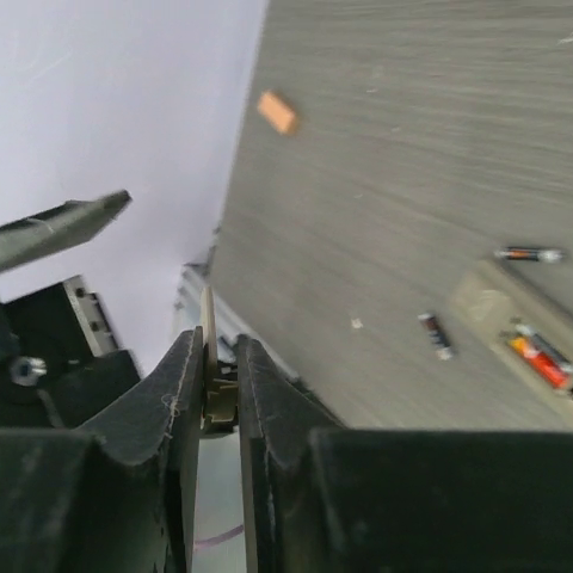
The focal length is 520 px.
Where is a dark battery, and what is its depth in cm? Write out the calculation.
Location: (437, 334)
Endpoints: (425, 313), (449, 358)
Span in the image = sqrt((449 - 425)^2 + (358 - 313)^2) = 51 px
True span: about 4.2 cm
Distance = focal length * true span / span in the image = 520 * 4.2 / 51 = 42.8 cm
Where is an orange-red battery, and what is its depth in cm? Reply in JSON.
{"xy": [538, 361], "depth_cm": 33.8}
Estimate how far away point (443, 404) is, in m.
0.425
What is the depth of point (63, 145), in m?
0.693
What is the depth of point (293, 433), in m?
0.078
